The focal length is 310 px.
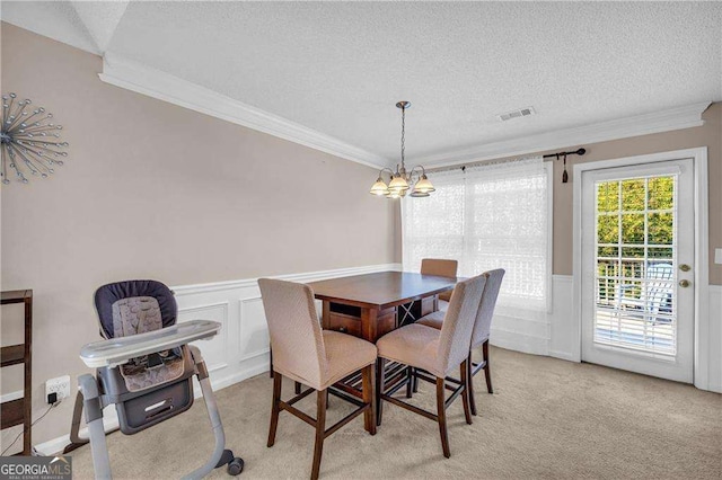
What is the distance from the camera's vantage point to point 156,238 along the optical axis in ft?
7.32

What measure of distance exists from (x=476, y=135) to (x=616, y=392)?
8.94 feet

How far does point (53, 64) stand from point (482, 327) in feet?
10.4

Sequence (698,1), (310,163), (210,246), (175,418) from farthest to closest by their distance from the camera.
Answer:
(310,163) > (210,246) > (175,418) > (698,1)

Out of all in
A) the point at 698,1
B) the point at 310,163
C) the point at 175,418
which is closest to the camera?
the point at 698,1

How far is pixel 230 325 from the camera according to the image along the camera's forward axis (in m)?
2.68

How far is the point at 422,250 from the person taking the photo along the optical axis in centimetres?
434

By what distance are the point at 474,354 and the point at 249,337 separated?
2416 millimetres

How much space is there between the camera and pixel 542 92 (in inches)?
96.6

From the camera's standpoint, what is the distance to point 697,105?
262 cm

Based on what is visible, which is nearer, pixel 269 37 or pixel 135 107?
pixel 269 37

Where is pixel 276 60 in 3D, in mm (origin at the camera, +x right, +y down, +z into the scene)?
(-549, -1175, 2035)

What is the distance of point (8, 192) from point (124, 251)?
2.02ft

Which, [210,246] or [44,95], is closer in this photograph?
[44,95]

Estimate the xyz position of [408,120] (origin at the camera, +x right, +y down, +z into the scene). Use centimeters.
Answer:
(47, -117, 304)

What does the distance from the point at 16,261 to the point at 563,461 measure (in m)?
3.23

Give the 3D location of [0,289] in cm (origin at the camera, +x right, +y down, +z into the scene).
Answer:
(-190, 26, 164)

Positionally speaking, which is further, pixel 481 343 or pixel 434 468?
pixel 481 343

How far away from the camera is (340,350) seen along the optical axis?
1.83 m

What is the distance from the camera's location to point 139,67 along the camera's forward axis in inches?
82.7

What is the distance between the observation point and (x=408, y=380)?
2.45 meters

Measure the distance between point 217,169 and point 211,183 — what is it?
0.42ft

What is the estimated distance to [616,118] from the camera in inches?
116
